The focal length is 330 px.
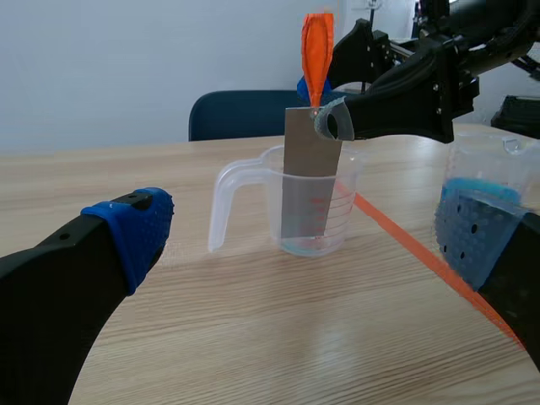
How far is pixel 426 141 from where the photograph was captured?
0.68 metres

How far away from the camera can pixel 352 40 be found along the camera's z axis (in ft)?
1.01

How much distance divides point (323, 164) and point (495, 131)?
71.3cm

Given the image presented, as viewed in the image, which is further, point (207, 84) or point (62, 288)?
point (207, 84)

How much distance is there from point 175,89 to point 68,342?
1.36 m

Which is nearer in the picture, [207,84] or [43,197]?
[43,197]

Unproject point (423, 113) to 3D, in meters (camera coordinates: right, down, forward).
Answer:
(0.091, -0.057, 0.199)

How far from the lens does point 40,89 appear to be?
3.284 ft

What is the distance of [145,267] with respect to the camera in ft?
0.34

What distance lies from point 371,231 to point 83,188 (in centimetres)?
37.0

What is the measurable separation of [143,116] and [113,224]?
1.28 metres

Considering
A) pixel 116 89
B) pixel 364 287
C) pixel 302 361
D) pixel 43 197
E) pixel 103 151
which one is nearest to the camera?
pixel 302 361

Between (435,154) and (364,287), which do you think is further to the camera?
(435,154)

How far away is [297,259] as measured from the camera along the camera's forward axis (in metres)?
0.31

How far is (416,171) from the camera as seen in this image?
0.52 meters

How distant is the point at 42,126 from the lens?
1046 mm

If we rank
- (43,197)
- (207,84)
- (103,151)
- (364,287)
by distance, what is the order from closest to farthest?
(364,287) < (43,197) < (103,151) < (207,84)

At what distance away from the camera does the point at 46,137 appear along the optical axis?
1.07 meters

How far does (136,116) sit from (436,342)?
1246mm

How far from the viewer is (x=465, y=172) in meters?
0.36

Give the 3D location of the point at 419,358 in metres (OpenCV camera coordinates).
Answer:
(0.097, 0.099, 0.216)

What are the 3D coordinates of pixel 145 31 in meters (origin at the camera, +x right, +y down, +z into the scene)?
(-0.440, -0.612, 1.136)

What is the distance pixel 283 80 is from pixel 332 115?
1607mm
